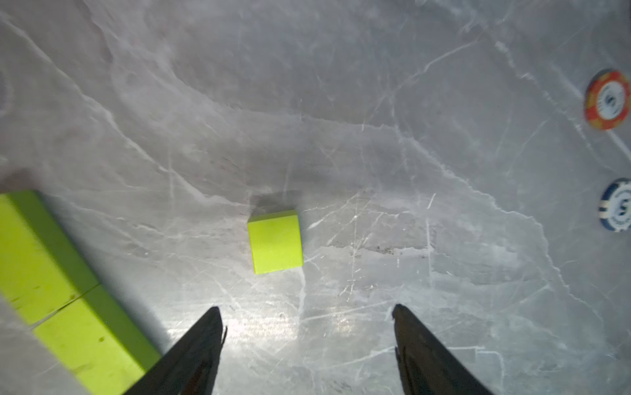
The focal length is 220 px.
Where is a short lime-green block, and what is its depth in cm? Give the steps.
Pixel: (274, 229)
Opposite edges: (251, 245), (300, 238)
Apparent size = √((300 - 251)² + (245 - 238)²) = 49 px
Physical size ≈ 2.9 cm
Distance = focal length × physical size / apparent size = 220 × 2.9 / 49 = 13.0 cm
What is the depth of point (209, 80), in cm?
13.1
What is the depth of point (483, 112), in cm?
16.0
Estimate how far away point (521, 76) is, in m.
0.161
